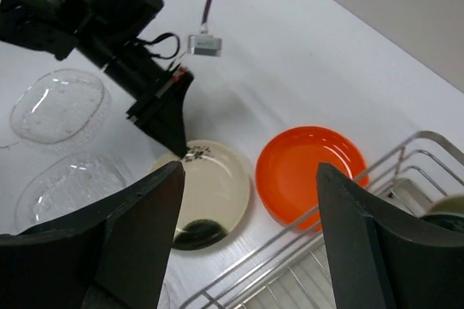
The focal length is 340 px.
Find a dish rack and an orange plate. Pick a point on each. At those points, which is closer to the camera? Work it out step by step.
Dish rack: at (276, 290), depth ~ 38.9 cm
Orange plate: at (287, 163), depth ~ 47.5 cm
Comparison: 38.9 < 47.5
Closer to the camera: dish rack
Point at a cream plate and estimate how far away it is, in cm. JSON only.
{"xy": [217, 188], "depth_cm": 46.7}
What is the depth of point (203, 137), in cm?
51.3
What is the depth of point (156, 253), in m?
0.11
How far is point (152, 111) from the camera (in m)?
0.43
